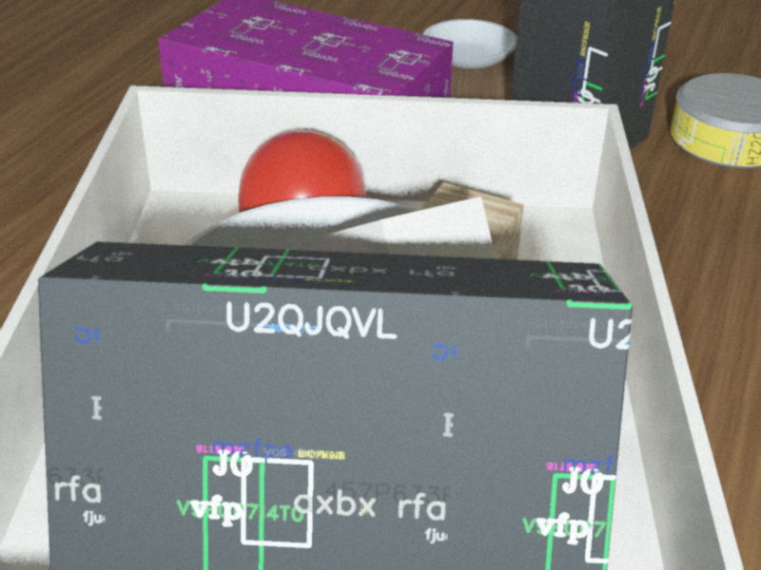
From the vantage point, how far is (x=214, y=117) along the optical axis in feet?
2.146

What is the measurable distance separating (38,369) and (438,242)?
19.7cm

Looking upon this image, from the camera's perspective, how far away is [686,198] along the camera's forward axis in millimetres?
698

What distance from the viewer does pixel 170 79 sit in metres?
0.753

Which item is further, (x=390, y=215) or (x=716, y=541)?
(x=390, y=215)

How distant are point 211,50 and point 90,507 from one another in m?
0.431

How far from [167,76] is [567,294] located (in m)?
0.484

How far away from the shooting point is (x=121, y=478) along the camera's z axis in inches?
14.20

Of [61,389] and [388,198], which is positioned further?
[388,198]

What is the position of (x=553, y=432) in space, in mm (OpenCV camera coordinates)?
(58, 49, 351)

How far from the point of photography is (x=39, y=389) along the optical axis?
0.497 m

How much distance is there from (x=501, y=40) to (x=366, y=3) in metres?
0.151

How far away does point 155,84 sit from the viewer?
2.680 ft

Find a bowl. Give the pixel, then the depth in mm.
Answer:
(475, 42), 876 mm

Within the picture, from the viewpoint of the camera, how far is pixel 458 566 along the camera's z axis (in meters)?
0.363

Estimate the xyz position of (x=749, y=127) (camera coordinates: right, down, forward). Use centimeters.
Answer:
(24.9, -10.6, 70.8)

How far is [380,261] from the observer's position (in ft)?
1.273
